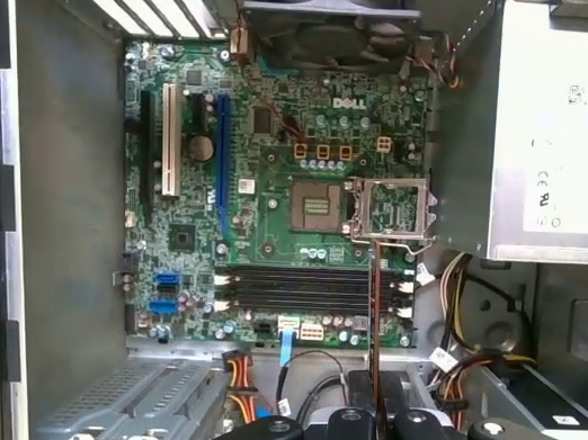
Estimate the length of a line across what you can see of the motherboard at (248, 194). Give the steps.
Real size ≈ 24.6 cm
Opposite edges: (126, 190), (428, 201)
Apparent size = sqrt((428 - 126)^2 + (201 - 190)^2) = 302 px
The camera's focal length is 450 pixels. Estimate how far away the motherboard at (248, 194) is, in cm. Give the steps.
Distance from the camera = focal length * real size / apparent size = 450 * 24.6 / 302 = 36.7 cm
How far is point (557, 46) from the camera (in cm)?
22.1
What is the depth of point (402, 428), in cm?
10.9
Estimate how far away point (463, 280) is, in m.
0.375
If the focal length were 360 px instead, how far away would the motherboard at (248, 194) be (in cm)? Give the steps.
Distance from the camera = focal length * real size / apparent size = 360 * 24.6 / 302 = 29.3 cm
